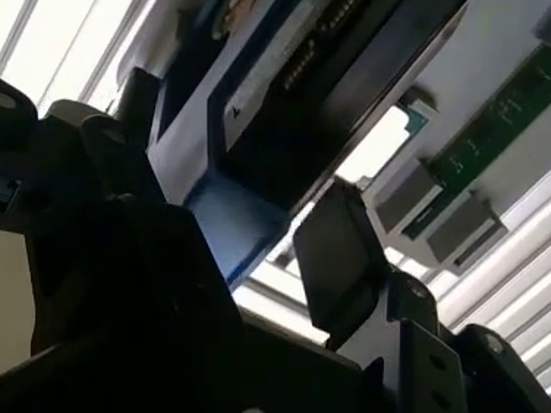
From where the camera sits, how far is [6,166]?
8.6 cm

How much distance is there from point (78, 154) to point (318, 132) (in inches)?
1.84

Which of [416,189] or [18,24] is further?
[416,189]

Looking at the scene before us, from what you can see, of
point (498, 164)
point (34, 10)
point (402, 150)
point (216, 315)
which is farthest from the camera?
point (498, 164)

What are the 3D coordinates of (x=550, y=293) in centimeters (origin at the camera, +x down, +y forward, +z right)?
(5.2, 36.6, 16.4)

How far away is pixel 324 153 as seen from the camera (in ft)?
0.389

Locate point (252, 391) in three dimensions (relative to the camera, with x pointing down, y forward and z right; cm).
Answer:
(2.2, 6.9, -0.3)

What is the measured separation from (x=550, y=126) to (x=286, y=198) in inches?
8.68

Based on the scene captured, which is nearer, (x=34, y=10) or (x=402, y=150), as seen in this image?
(x=34, y=10)

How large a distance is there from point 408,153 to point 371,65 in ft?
0.610

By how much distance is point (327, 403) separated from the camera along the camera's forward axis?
0.265 feet

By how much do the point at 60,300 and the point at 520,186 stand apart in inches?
10.91

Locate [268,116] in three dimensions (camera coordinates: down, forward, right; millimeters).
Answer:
(-18, 114, -1)

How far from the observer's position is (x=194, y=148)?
133mm

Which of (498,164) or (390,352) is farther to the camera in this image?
(498,164)

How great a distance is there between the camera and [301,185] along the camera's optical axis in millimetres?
121

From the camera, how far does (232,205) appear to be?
120 millimetres

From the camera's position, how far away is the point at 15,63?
10.03 inches

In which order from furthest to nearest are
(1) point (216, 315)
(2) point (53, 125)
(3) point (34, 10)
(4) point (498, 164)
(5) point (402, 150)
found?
1. (4) point (498, 164)
2. (5) point (402, 150)
3. (3) point (34, 10)
4. (2) point (53, 125)
5. (1) point (216, 315)

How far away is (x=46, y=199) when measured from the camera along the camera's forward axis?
0.092 metres

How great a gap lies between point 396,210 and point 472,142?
1.87 inches

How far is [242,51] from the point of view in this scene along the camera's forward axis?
0.468 ft

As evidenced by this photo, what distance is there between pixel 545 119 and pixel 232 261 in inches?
8.74
